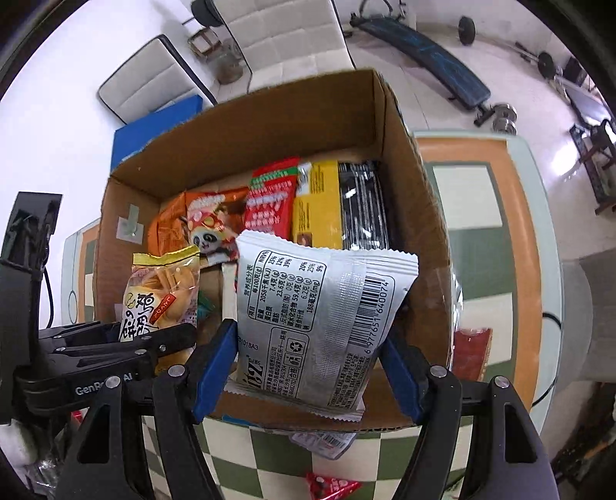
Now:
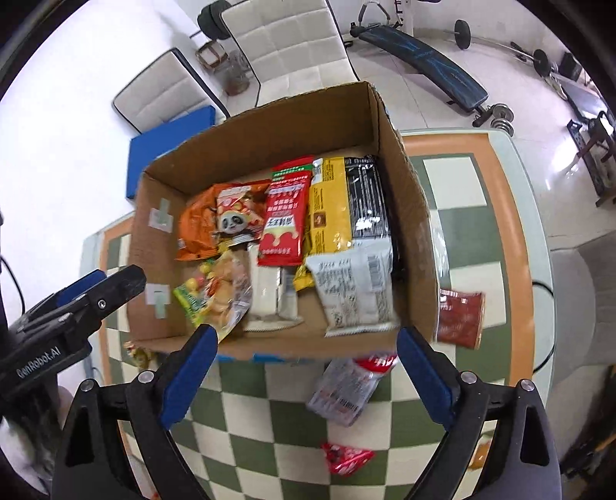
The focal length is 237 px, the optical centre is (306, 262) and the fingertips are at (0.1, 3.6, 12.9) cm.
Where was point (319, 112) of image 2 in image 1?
[309, 106]
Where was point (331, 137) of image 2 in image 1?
[324, 137]
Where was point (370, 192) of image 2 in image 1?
[369, 209]
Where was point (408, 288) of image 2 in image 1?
[411, 329]
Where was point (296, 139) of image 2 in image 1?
[282, 137]
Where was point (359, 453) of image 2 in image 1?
[344, 485]
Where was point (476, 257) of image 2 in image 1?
[485, 288]
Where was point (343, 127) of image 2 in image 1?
[340, 124]
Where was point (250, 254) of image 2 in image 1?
[223, 277]
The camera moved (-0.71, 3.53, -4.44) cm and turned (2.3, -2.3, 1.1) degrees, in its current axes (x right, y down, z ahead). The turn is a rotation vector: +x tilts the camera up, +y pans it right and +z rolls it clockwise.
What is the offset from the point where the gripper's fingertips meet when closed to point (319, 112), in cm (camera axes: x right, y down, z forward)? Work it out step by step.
Match in image 1: (309, 106)
Lens distortion: too large to triangulate
Depth ≈ 22.5 cm
Right of the camera ≈ 1.5 cm
Down from the camera ≈ -16.5 cm
From the fingertips = (right, down, depth) - fingertips = (1.5, -16.5, 22.5) - (0.1, 3.6, 12.9) = (1.4, -20.1, 9.6) cm
Would closing now pinch that exact spot? no
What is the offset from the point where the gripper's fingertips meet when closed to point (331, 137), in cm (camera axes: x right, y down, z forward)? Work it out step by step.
Match in image 1: (324, 137)
Lens distortion: too large to triangulate
Depth ≈ 26.7 cm
Right of the camera ≈ 3.1 cm
Down from the camera ≈ -15.6 cm
From the fingertips = (right, down, depth) - fingertips = (3.1, -15.6, 26.7) - (0.1, 3.6, 12.9) = (3.0, -19.2, 13.8) cm
Would closing now pinch that exact spot? no
